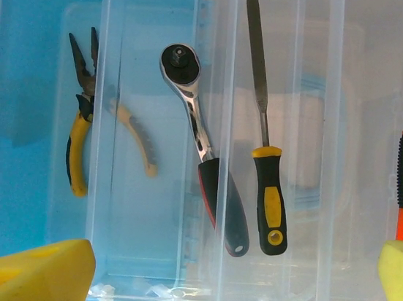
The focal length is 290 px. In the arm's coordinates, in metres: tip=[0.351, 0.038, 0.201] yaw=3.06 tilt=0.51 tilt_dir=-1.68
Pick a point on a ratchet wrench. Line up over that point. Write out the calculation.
Ratchet wrench: pixel (196, 116)
Going straight down, the gripper lands at: (233, 209)
Gap right in the image ≈ -0.025 m
Gap up in the image ≈ 0.062 m
Image right, in the arm's axes = (cos(yaw), sin(yaw)) = (cos(3.06), sin(3.06)) = (-0.997, 0.082)
Image up, in the arm's axes = (-sin(yaw), cos(yaw)) = (-0.082, -0.997)
Move = gap right × image right + gap up × image up = -0.025 × (-0.997, 0.082) + 0.062 × (-0.082, -0.997) = (0.020, -0.064) m
Target = tip + move = (0.351, 0.038) + (0.020, -0.064) = (0.371, -0.026) m
Length of the move = √(0.020² + (-0.064)²) = 0.067 m
Lined up before the move (within 0.02 m)? 0.067 ≥ 0.02, so no
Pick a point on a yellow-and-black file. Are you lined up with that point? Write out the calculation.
Yellow-and-black file: pixel (266, 174)
Going straight down, the gripper lands at: (233, 209)
Gap right in the image ≈ 0.018 m
Gap up in the image ≈ 0.025 m
Image right, in the arm's axes = (cos(yaw), sin(yaw)) = (cos(3.06), sin(3.06)) = (-0.997, 0.082)
Image up, in the arm's axes = (-sin(yaw), cos(yaw)) = (-0.082, -0.997)
Move = gap right × image right + gap up × image up = 0.018 × (-0.997, 0.082) + 0.025 × (-0.082, -0.997) = (-0.020, -0.023) m
Target = tip + move = (0.351, 0.038) + (-0.020, -0.023) = (0.331, 0.015) m
Length of the move = √((-0.020)² + (-0.023)²) = 0.030 m
Lined up (within 0.02 m)? 0.030 ≥ 0.02, so no
